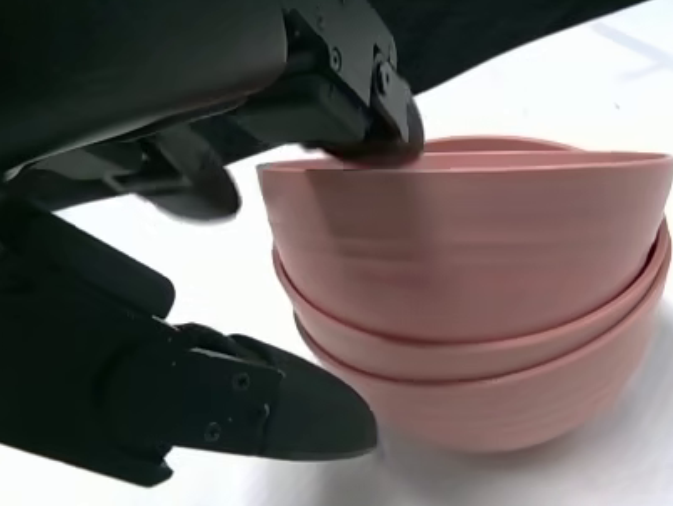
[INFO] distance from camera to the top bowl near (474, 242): 5.9 in
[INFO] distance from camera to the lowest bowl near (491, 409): 7.0 in
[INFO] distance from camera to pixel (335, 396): 5.2 in
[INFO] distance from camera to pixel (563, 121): 15.7 in
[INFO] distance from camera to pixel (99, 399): 3.9 in
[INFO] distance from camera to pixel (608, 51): 18.3 in
